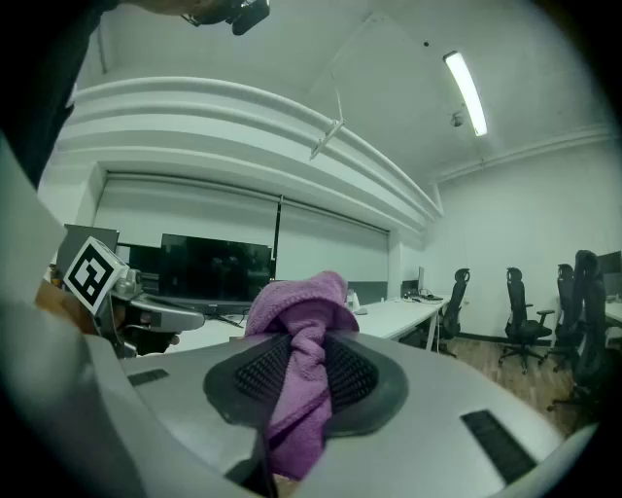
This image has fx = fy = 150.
Taking 0.6 meters as the threshold, is pixel [397, 193] beyond it from the camera?
=> Yes.
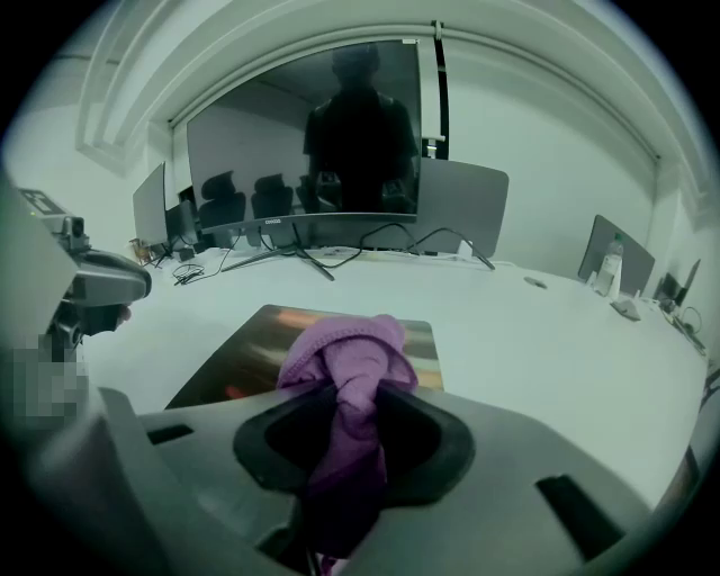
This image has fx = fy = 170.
Taking 0.038 meters as the threshold, is pixel [393, 394] beyond it from the camera?
=> Yes.
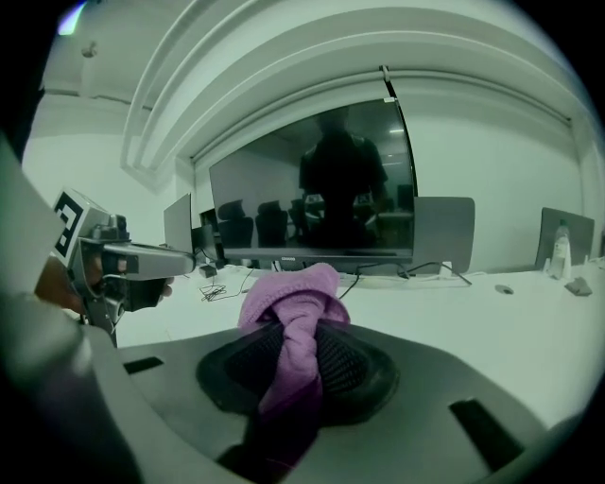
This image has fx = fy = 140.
Taking 0.3 meters as the threshold, is pixel [209, 269] beyond it from the camera?
=> Yes.
